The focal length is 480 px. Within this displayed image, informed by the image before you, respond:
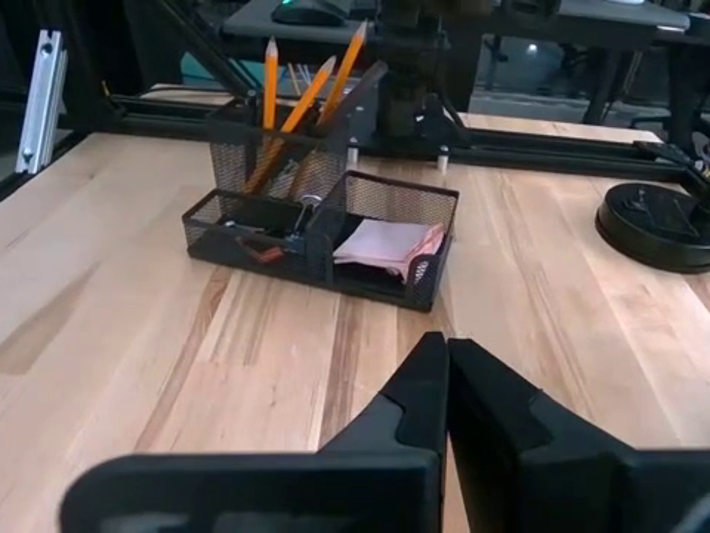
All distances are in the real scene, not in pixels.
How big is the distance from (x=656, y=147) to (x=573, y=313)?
378 millimetres

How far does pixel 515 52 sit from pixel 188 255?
3682mm

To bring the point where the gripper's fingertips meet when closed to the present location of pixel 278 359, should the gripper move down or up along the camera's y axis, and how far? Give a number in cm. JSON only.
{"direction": "down", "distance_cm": 4.3}

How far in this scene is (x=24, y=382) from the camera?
30.5 cm

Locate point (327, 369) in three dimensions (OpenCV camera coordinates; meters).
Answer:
(-0.017, 0.068, 0.319)

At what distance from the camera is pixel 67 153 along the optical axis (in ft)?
1.80

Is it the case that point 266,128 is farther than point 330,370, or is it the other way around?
point 266,128

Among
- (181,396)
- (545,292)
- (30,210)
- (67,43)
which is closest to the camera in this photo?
(181,396)

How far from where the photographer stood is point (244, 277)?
39.0 cm

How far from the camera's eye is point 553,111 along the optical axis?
3196mm

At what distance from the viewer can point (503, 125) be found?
69.5cm

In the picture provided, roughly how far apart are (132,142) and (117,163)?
5.4 centimetres

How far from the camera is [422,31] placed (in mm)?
469

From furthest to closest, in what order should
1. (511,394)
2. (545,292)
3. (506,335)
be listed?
(545,292)
(506,335)
(511,394)

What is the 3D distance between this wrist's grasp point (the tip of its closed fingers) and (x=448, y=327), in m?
0.25

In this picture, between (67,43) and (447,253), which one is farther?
(67,43)

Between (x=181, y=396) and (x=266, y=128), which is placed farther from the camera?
(x=266, y=128)

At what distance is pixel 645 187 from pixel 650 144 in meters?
0.17

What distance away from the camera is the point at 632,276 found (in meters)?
0.41

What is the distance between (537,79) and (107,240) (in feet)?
12.07

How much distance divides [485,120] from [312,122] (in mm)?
414

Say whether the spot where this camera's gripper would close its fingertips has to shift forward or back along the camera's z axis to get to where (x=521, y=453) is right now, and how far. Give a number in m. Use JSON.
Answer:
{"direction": "back", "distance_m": 0.051}

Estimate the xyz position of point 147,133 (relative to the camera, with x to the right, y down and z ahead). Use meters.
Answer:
(-0.243, -0.156, 0.593)

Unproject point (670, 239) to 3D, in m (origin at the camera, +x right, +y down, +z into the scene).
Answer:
(0.292, -0.025, 0.412)

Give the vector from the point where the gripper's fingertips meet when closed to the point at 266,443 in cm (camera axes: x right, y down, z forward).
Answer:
(-7.1, 8.1, 16.7)

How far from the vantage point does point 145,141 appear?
586 mm

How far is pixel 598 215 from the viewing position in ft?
1.56
